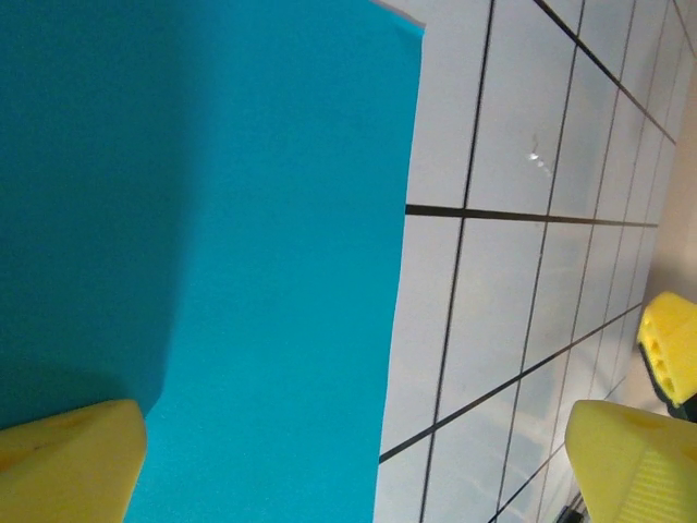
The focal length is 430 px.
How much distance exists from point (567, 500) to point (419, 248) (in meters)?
0.437

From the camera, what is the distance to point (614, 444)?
79mm

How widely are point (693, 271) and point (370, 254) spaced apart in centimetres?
62.5

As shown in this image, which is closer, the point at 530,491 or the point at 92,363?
the point at 92,363

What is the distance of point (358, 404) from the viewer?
15.5 cm

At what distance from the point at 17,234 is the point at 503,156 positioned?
187 millimetres

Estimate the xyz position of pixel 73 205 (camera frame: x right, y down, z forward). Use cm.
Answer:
(-5.1, -1.1, 8.0)

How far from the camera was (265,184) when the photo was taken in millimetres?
110

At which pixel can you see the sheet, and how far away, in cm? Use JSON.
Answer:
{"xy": [219, 218], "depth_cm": 10.3}

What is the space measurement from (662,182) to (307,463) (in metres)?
0.551

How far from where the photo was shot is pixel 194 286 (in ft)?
0.332

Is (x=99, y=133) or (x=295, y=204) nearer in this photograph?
(x=99, y=133)

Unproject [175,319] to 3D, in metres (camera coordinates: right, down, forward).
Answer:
(-0.039, 0.013, 0.099)

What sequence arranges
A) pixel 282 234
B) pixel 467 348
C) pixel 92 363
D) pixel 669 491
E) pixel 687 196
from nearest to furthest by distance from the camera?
pixel 669 491 < pixel 92 363 < pixel 282 234 < pixel 467 348 < pixel 687 196

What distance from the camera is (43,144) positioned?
0.247ft

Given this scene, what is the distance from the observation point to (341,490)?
0.512ft

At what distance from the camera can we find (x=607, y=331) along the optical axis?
1.432ft

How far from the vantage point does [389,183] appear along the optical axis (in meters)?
0.145
